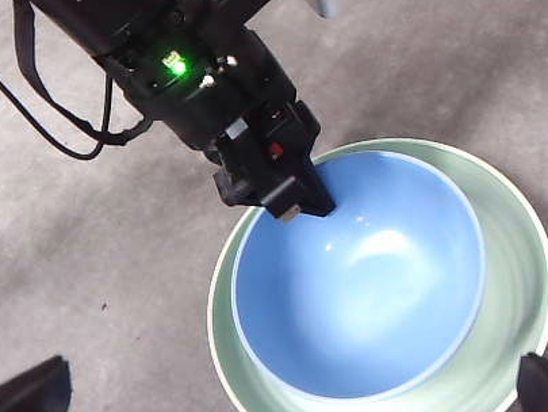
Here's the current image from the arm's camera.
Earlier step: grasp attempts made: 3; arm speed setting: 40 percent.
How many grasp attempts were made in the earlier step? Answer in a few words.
3 grasp attempts

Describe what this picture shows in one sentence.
A black robot arm with a lit green light reaches to the rim of a blue bowl that sits in a larger pale green dish on a grey surface.

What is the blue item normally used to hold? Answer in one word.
Food

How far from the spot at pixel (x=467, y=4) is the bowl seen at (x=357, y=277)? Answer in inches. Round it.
9

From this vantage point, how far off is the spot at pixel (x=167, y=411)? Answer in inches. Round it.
15

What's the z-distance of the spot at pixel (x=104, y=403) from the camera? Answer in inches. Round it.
16

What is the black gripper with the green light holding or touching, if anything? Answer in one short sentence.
It is at the rim of the blue bowl and appears to be gripping it.

